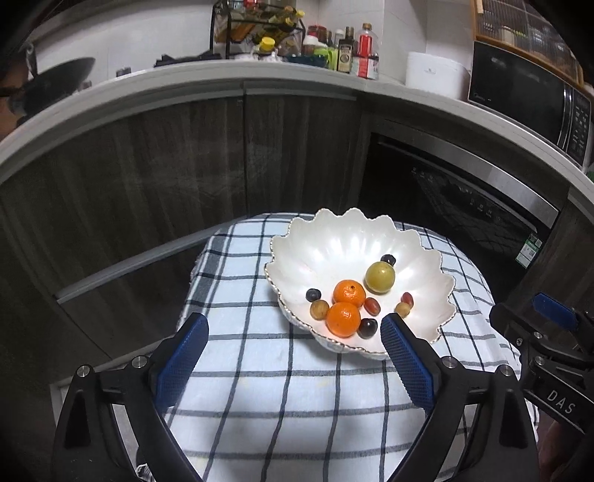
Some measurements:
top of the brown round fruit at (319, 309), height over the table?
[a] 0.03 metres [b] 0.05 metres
a
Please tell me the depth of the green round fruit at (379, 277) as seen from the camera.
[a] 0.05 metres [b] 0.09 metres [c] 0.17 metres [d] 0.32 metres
d
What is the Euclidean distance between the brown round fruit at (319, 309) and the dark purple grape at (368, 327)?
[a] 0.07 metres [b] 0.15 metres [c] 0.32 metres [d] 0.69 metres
a
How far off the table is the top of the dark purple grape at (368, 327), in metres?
0.03 metres.
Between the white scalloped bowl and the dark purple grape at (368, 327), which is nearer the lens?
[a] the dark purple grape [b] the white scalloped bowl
a
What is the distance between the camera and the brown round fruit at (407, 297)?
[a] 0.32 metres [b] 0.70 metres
a
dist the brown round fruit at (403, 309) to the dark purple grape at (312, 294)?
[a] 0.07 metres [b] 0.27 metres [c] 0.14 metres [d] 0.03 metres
c
